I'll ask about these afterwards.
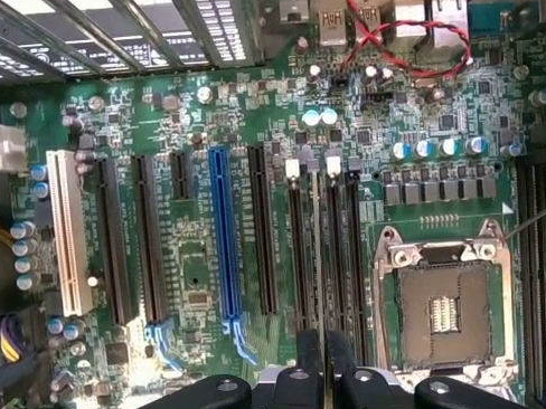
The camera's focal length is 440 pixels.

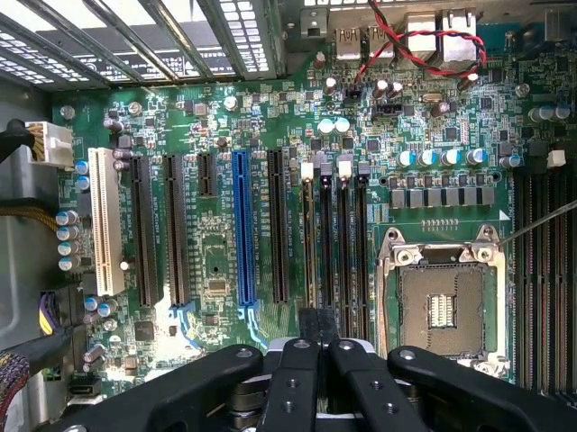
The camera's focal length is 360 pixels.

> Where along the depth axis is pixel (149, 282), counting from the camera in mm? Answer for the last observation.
213 mm.
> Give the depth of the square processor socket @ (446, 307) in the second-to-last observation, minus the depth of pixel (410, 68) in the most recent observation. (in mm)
33 mm.
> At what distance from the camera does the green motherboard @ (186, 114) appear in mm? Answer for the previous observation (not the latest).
242 mm.
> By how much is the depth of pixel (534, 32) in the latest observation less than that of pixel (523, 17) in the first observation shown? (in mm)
39 mm.
